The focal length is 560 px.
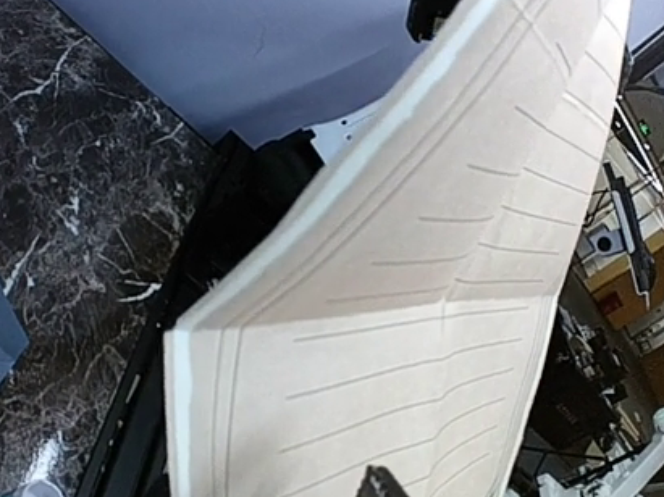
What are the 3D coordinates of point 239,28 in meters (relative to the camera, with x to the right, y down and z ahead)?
(-0.116, -0.287, 0.675)

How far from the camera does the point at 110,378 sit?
396 mm

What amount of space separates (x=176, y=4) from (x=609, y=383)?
3.811 meters

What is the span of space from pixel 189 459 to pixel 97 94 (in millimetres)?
577

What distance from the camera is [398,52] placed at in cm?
69.0

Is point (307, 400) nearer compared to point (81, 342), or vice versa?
point (307, 400)

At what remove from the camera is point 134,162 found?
55.9cm

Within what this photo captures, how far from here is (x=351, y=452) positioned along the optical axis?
0.120 metres

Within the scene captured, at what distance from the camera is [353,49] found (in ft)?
2.259

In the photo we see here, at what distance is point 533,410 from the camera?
3.481 m

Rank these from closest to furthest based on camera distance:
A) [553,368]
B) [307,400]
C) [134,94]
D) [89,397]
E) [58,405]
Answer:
[307,400]
[58,405]
[89,397]
[134,94]
[553,368]

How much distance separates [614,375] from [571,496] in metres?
3.103

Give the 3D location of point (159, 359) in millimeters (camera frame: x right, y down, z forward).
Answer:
(-144, 95, 448)

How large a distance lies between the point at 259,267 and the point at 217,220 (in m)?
0.525

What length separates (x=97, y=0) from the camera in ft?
2.131

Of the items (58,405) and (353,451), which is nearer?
(353,451)

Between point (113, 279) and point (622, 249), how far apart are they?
2.128 ft

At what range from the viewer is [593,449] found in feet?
12.180

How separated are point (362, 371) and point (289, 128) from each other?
2.207ft

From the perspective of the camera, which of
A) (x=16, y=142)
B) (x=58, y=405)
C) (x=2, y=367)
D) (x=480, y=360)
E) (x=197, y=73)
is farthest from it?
(x=197, y=73)

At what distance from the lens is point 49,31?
54.9 centimetres

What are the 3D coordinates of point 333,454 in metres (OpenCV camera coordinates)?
(0.001, 0.044, 0.114)

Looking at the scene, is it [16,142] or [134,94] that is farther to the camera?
[134,94]
